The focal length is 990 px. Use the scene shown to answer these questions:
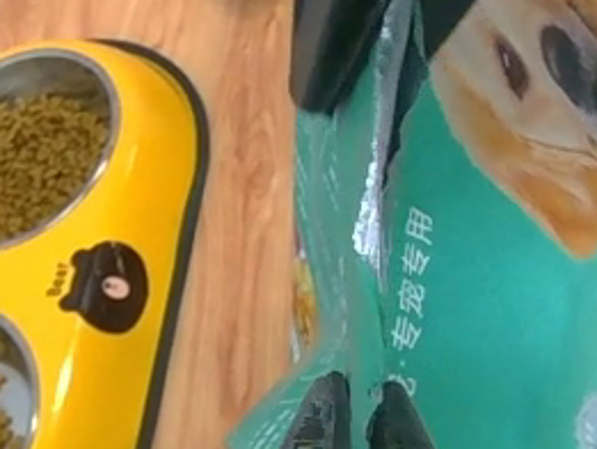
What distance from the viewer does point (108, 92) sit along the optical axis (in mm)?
595

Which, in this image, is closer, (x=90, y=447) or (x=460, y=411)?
(x=460, y=411)

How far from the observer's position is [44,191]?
0.606 meters

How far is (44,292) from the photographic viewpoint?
0.532 metres

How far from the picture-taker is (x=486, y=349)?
0.630 ft

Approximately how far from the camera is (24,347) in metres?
0.521

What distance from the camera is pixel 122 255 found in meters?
0.542

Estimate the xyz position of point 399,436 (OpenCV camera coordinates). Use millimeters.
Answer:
(12, 25, 116)

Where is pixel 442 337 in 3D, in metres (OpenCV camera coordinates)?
(0.028, 0.022, 0.186)

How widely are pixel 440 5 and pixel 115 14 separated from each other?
0.569 metres

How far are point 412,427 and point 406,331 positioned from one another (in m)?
0.062

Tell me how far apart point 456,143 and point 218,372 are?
0.348 m

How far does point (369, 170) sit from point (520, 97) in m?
0.092

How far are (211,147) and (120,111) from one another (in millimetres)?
58

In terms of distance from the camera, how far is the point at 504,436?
188mm

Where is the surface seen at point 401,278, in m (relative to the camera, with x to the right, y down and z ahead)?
(0.019, 0.010, 0.183)

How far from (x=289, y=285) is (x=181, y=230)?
0.075 meters

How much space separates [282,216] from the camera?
0.563 meters

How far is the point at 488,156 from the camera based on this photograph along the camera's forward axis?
0.210 m
